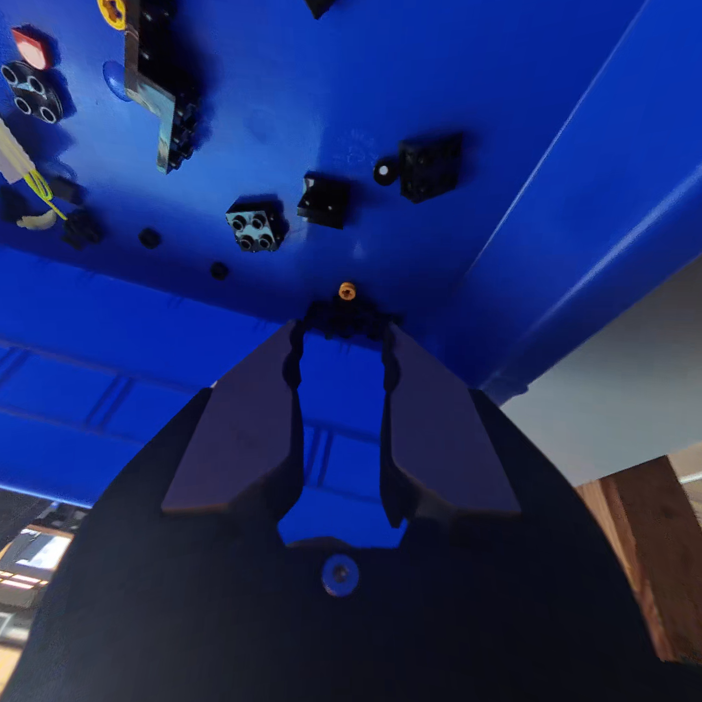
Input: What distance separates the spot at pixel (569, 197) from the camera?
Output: About 8.5 cm
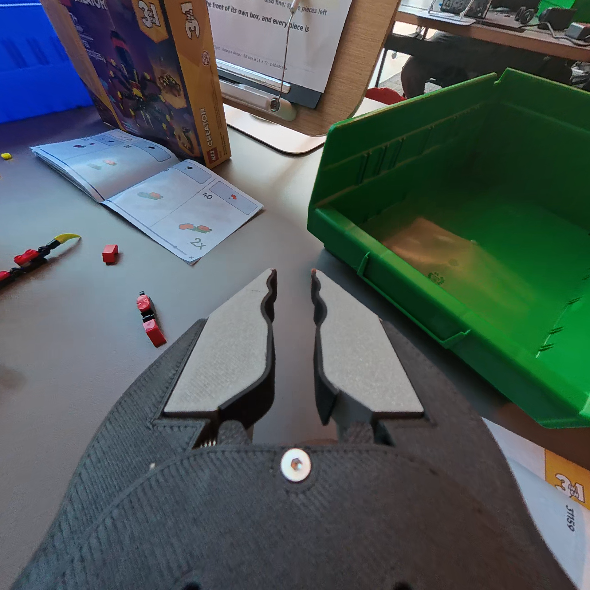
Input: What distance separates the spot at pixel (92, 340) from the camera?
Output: About 17.5 cm
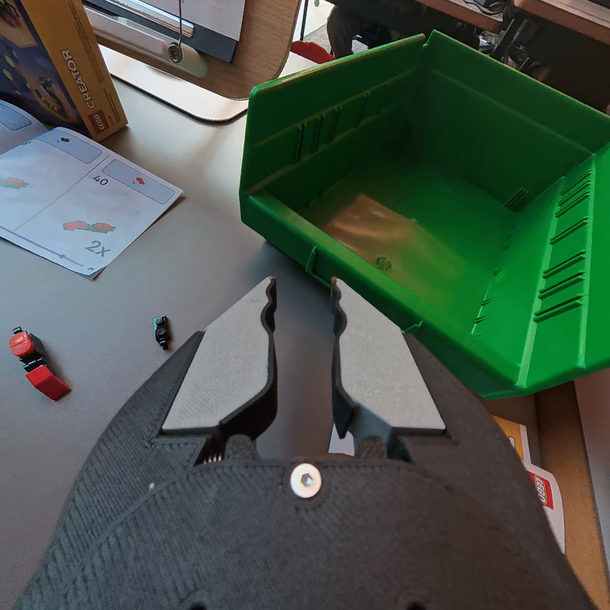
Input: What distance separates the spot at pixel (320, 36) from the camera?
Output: About 254.3 cm
